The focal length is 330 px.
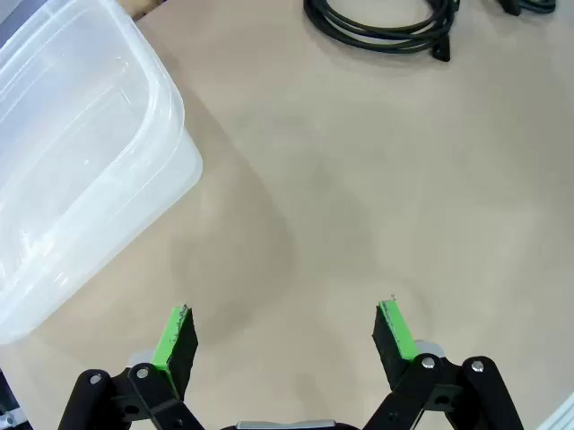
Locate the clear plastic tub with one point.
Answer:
[90, 162]

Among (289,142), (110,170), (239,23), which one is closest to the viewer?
(110,170)

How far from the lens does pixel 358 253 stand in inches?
9.40

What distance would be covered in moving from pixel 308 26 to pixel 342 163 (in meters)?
0.14

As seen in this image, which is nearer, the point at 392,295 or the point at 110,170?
the point at 110,170

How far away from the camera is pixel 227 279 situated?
246mm

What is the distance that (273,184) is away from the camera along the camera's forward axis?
25.2 cm

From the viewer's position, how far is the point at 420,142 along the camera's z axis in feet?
0.80

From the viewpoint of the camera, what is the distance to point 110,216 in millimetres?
171

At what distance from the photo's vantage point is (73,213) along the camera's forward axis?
146 mm

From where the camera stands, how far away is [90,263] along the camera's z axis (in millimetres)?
226

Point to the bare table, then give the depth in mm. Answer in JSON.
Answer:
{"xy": [359, 198], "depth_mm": 244}

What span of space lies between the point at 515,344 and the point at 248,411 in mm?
231

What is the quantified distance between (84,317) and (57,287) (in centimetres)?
5.8

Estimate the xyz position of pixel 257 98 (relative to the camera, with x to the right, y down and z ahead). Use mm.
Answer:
(-24, -104, 263)

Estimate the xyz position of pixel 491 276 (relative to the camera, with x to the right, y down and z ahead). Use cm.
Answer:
(16.6, 4.5, 22.4)

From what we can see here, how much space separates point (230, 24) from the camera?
0.912ft

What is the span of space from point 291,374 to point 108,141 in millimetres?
257

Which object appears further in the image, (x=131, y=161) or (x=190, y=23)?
(x=190, y=23)
